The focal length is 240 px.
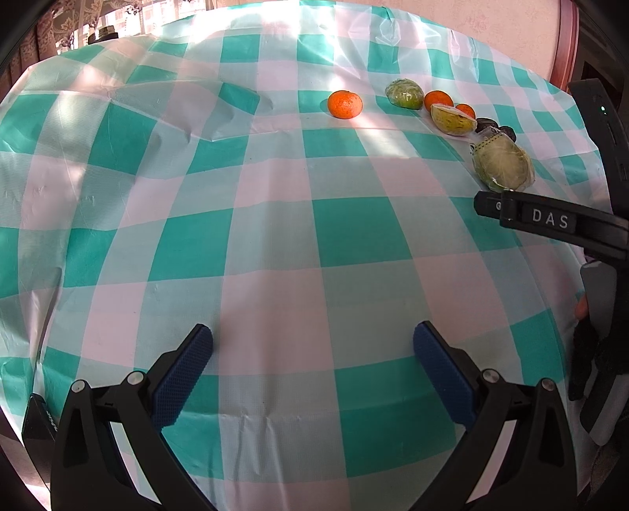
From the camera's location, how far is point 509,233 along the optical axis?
15.2 cm

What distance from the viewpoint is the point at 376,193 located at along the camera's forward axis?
0.564 feet

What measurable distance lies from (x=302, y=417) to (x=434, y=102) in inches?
14.86

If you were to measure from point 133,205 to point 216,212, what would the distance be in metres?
0.09

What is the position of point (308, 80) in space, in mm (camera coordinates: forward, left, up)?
(276, 8, 252)

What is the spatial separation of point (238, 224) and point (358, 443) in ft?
0.48

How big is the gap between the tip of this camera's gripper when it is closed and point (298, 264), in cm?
3.3

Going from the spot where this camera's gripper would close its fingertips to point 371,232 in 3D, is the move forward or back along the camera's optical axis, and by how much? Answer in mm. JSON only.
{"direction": "forward", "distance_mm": 20}

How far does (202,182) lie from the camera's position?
184mm

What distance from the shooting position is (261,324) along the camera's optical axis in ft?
0.38

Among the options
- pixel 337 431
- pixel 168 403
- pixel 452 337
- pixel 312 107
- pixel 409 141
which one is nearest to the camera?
pixel 168 403

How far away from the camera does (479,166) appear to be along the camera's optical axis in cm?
17.3

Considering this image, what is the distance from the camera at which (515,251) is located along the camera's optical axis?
0.14 m

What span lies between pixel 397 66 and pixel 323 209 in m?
0.33

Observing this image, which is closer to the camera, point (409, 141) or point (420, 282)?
point (420, 282)

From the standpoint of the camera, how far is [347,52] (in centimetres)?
26.7

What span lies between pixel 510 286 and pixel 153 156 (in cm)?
31.6

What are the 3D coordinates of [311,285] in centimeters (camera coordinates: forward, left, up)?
(13.0, 0.1, -1.4)

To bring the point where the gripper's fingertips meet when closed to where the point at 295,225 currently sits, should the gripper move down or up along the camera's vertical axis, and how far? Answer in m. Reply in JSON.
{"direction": "up", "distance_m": 0.056}

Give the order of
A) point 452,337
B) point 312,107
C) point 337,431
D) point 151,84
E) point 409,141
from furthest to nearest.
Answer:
1. point 312,107
2. point 409,141
3. point 151,84
4. point 452,337
5. point 337,431

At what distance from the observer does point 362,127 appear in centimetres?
23.8

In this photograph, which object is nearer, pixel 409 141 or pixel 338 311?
pixel 338 311

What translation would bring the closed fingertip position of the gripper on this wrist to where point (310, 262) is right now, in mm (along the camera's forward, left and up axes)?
(7, 1, 32)

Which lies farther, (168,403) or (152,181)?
(152,181)

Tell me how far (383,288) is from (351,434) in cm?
7.8

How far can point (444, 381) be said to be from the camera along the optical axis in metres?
0.07

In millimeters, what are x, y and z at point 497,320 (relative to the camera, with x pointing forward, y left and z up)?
(113, -112, -38)
